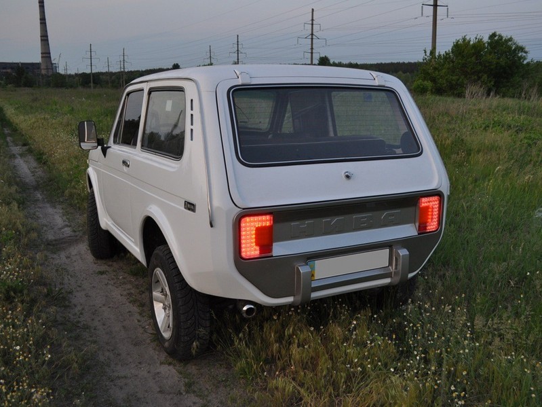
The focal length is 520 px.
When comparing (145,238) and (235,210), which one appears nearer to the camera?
(235,210)

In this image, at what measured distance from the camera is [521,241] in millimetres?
4982

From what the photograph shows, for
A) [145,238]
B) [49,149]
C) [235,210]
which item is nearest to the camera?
[235,210]

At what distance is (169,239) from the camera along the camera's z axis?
10.5ft

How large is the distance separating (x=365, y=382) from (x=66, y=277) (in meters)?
3.34

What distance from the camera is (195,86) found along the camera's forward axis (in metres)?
3.07

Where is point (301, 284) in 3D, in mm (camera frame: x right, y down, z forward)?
(171, 451, 2887)

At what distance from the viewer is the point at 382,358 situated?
3.12 m

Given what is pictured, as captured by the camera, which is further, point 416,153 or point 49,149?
point 49,149

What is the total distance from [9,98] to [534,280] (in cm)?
4876

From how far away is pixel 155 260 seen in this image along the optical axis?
3478 mm

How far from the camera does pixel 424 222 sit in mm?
3319

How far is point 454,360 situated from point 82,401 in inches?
86.6

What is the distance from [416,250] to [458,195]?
361cm

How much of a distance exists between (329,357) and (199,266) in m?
1.04

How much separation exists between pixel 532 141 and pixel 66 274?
7868 millimetres

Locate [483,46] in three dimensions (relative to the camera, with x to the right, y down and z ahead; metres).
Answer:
(18.49, -13.65, 45.01)

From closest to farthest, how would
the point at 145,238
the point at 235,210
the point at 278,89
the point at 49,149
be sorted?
the point at 235,210
the point at 278,89
the point at 145,238
the point at 49,149

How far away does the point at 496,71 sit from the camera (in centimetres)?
4573

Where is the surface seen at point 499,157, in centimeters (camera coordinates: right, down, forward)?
(360, -72, 814)

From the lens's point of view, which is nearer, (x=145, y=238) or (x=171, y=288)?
(x=171, y=288)

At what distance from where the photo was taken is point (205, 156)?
283 cm

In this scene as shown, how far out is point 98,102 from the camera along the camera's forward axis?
2888 cm
